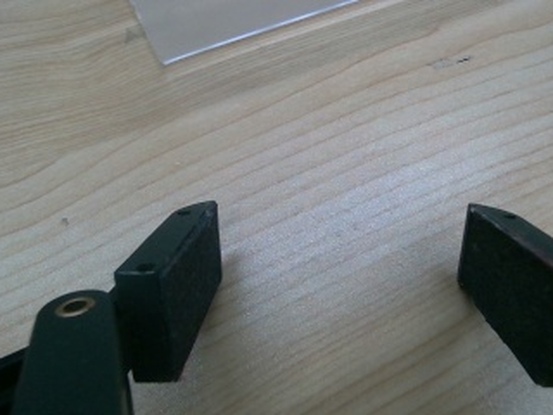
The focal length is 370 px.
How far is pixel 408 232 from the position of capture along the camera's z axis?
0.359ft

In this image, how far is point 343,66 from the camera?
146mm

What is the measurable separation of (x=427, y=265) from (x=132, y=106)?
11.7 centimetres

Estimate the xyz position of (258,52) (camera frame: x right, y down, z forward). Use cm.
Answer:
(-0.7, -6.3, 15.2)

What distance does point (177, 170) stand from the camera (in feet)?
0.414

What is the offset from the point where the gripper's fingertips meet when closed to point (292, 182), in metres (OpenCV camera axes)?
(-0.013, -0.014, 0.010)

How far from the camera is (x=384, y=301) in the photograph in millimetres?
100

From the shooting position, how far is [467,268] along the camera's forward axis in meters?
0.090

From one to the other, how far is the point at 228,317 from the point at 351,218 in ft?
0.150

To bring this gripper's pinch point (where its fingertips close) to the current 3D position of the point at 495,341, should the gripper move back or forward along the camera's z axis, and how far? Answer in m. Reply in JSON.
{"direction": "back", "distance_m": 0.018}

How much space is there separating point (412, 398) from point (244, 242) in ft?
0.199

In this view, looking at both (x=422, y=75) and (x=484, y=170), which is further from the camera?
(x=422, y=75)

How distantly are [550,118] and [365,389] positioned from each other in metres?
0.116

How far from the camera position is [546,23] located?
0.152 meters

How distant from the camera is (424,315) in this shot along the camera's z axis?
9.7cm

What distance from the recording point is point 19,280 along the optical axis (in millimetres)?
111

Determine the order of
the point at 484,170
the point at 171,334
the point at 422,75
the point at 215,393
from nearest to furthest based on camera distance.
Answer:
the point at 171,334, the point at 215,393, the point at 484,170, the point at 422,75

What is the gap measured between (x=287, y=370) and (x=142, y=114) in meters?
0.102

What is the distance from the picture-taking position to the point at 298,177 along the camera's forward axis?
0.122 m

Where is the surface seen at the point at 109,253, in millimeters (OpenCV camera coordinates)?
(-49, 13, 113)

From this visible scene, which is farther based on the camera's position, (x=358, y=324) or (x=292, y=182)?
(x=292, y=182)

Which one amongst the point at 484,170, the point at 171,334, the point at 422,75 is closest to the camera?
the point at 171,334

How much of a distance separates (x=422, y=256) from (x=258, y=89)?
0.280 ft

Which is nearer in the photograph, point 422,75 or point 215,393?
point 215,393

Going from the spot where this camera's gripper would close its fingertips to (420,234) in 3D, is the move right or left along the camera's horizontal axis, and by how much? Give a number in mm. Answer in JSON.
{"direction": "right", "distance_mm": 25}

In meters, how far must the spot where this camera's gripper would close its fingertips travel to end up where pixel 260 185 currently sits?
0.028

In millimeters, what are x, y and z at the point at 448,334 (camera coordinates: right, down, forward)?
(45, 33, 94)
